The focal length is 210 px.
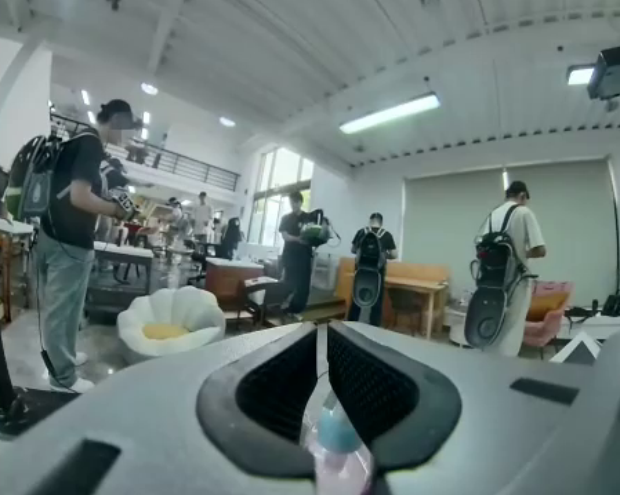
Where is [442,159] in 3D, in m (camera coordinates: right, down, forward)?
(2.239, -1.446, 2.938)

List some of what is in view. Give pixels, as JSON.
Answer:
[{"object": "bottle", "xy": [337, 433]}]

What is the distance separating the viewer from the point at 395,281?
2777 millimetres

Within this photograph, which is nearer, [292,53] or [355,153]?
[292,53]

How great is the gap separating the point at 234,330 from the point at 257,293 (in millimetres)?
587

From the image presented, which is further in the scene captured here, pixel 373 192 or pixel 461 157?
pixel 373 192

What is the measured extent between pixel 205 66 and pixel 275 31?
3.367 feet

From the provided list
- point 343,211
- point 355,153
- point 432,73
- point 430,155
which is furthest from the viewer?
point 343,211

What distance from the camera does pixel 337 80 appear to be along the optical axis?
1.888 m

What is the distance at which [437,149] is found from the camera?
9.677ft

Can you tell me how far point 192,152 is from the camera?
514.9 cm

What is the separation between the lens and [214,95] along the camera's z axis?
2.160 meters

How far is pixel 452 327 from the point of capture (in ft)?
8.334

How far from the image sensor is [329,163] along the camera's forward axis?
12.331 feet

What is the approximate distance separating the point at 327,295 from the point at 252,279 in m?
1.756

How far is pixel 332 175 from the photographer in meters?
4.669

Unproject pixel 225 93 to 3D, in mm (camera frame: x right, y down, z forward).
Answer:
(-1153, -2018, 2227)

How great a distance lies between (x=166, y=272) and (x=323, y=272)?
2.902 meters
